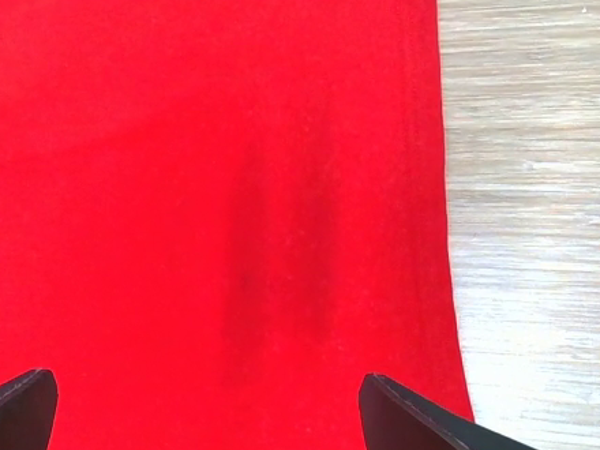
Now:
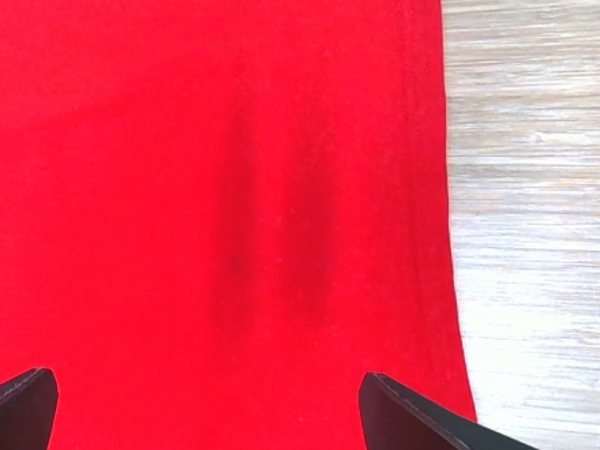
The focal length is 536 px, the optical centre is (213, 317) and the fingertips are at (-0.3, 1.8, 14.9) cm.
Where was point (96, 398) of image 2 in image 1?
[108, 408]
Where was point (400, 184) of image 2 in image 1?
[402, 208]
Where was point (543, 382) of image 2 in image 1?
[539, 395]
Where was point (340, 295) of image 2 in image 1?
[345, 311]
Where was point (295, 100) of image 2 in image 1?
[304, 130]
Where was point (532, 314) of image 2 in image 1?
[527, 330]
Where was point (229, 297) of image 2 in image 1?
[240, 313]
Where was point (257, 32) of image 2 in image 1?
[269, 68]
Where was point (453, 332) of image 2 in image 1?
[453, 346]
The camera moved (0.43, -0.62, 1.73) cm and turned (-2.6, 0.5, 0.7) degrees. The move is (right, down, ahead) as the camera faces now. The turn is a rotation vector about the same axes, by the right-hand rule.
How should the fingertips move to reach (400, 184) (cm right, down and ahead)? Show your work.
Match in image 1: (402, 208)
Lens distortion: small
Corrected for the turn = (402, 208) rotated by (2.6, -0.5, -0.7) degrees = (397, 180)
Shift in y = 180 - 184 = -4 px, too small to triangulate
Depth by eye: about 26.8 cm
Right of the camera = (x - centre x) * depth / focal length = (400 - 213) * 26.8 / 536 = 9.4 cm
Down from the camera = (y - centre y) * depth / focal length = (184 - 317) * 26.8 / 536 = -6.7 cm
From the fingertips = (right, down, depth) - fingertips = (9.4, -6.7, 26.8) - (-0.3, 1.8, 14.9) = (9.7, -8.5, 11.9) cm
If I closed now, would that point be between the fingertips? no
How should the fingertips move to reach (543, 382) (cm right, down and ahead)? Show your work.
Match in image 1: (539, 395)
Lens distortion: small
Corrected for the turn = (539, 395) rotated by (2.6, -0.5, -0.7) degrees = (532, 366)
Shift in y = 366 - 382 = -16 px
Pixels from centre = 366 - 317 = 49 px
Depth = (focal length * move down - pixels from centre * move ahead) / shift = (536 * (-0.62) - 49 * 1.73) / (-16) = (-332.32 - 84.77) / (-16) = -417.09 / (-16) = 26.1 cm
Right of the camera: about 16.3 cm
Down from the camera: about 3.2 cm
From the fingertips = (right, down, depth) - fingertips = (16.3, 3.2, 26.1) - (-0.3, 1.8, 14.9) = (16.6, 1.4, 11.2) cm
If I closed now, would that point be between the fingertips? no
